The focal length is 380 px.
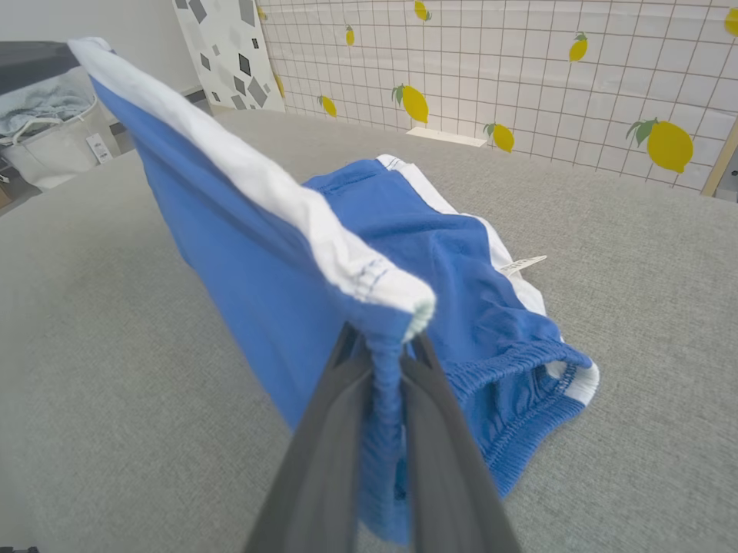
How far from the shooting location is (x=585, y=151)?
81.4 centimetres

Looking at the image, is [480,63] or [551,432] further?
[480,63]

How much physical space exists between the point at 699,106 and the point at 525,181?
0.55 m

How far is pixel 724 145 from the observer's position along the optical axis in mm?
653

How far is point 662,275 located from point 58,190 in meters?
0.68

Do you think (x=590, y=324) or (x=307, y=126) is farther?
(x=307, y=126)

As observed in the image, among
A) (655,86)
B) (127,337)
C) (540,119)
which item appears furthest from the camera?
(540,119)

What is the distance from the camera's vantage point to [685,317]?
0.23 meters

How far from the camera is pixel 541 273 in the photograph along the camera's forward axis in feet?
0.87

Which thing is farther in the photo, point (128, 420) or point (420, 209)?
point (420, 209)

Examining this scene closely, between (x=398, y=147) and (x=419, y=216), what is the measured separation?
19.8 cm

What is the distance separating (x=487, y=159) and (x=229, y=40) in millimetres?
1336

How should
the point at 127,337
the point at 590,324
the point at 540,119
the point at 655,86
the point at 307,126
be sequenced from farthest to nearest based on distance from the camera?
the point at 540,119 → the point at 655,86 → the point at 307,126 → the point at 127,337 → the point at 590,324

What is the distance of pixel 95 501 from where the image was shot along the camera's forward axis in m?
0.20

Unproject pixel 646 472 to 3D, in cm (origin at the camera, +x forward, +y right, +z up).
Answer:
(16.9, 12.6, -8.9)

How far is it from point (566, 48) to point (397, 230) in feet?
2.31

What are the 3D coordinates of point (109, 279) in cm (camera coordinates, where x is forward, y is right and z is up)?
(33.5, -23.0, -0.3)

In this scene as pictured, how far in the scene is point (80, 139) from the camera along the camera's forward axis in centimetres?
134.7

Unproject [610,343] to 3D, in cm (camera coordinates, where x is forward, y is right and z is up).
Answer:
(21.8, 13.9, -3.9)

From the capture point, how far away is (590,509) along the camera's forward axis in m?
0.16

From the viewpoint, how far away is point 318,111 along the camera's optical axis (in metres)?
1.26

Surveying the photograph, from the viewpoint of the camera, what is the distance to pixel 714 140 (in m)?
0.66

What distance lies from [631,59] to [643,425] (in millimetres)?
754
